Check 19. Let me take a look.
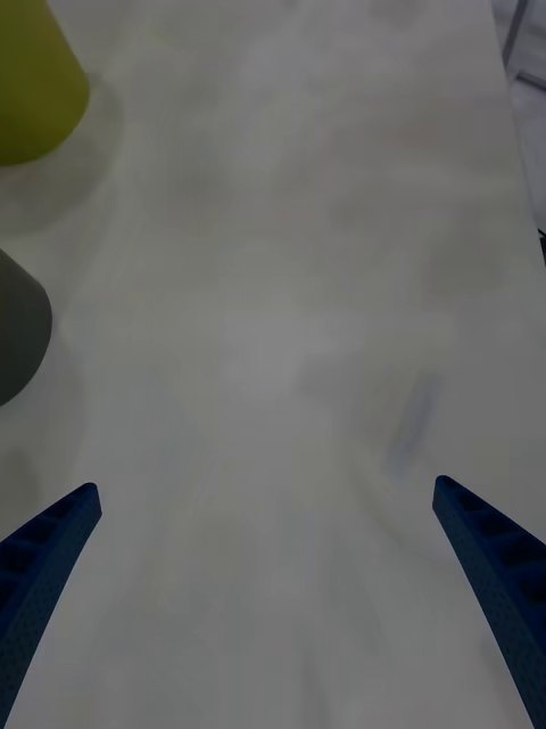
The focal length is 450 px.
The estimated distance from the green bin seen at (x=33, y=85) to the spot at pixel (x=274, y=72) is 9.6 in.
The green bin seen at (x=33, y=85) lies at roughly 17.3 in from the camera.
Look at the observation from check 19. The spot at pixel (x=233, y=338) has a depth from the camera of 15.1 in.
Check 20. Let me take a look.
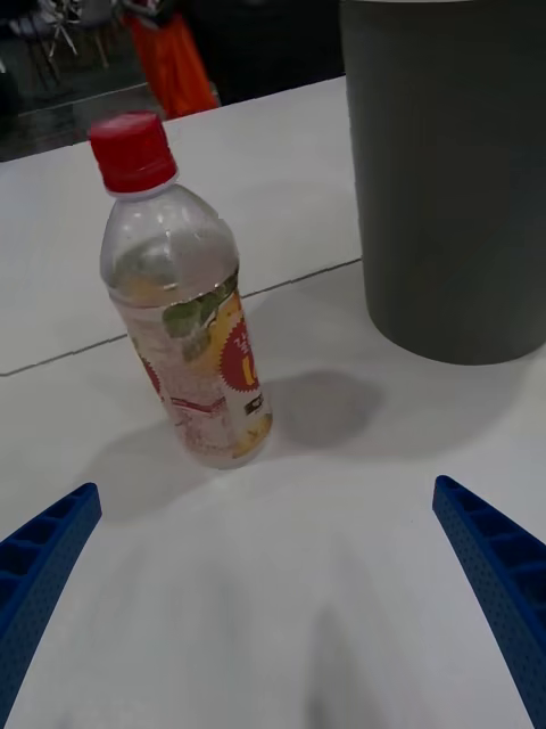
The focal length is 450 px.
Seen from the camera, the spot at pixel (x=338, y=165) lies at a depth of 23.8 in.
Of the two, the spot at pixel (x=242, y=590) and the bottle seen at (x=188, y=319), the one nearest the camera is the bottle seen at (x=188, y=319).
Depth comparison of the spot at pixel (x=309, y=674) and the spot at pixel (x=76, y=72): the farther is the spot at pixel (x=76, y=72).
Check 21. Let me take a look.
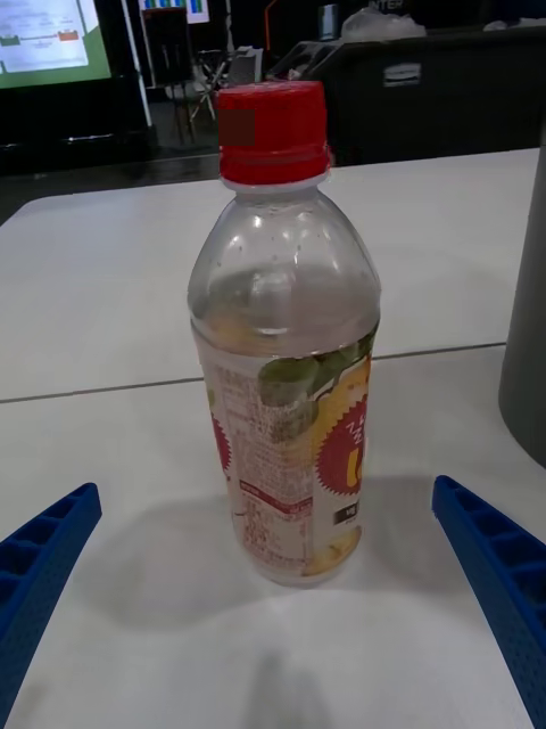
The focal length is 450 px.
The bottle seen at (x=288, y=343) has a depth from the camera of 5.4 in.
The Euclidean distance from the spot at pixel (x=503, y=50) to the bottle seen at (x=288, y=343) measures 77.4 in.
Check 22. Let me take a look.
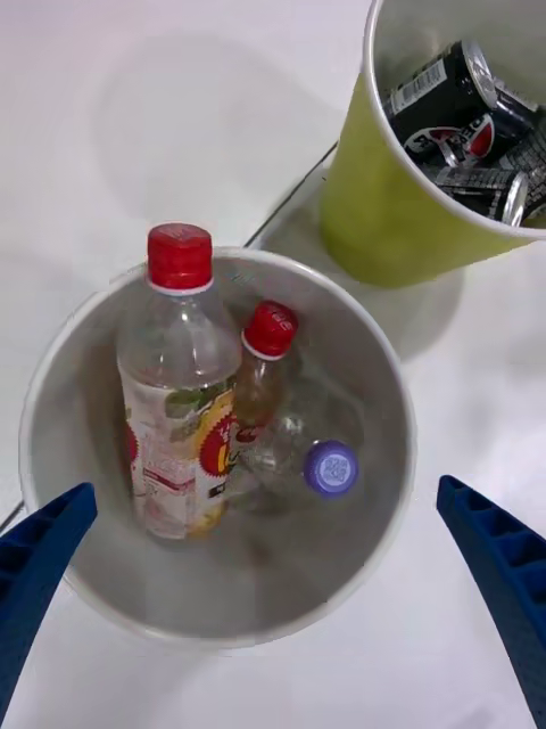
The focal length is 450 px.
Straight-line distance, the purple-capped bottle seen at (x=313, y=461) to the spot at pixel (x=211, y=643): 4.2 in.
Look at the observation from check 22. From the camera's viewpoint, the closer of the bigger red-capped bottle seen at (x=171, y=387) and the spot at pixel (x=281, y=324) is the bigger red-capped bottle seen at (x=171, y=387).
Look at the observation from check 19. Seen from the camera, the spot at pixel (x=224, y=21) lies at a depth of 19.9 in.
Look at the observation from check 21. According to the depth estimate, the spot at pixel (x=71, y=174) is 148.0 in from the camera.
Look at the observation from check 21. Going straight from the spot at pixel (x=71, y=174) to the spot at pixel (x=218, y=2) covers 78.2 in.
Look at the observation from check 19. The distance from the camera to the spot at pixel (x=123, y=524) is 13.8 in.
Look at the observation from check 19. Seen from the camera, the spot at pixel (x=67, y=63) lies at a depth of 18.5 in.
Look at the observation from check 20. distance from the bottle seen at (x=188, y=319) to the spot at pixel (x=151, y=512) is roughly 5.8 in
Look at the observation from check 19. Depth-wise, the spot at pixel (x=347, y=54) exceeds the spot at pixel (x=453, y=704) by 7.1 in.
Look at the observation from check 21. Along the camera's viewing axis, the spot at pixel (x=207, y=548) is 9.6 in out.
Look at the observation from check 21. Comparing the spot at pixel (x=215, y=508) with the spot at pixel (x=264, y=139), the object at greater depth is the spot at pixel (x=215, y=508).
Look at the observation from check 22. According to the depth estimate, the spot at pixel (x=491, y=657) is 18.9 in from the camera.
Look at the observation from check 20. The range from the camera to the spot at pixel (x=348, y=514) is 10.8 in.
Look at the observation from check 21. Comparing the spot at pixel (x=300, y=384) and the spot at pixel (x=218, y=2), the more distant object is the spot at pixel (x=218, y=2).
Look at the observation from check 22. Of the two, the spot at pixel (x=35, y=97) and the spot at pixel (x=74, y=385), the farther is the spot at pixel (x=35, y=97).
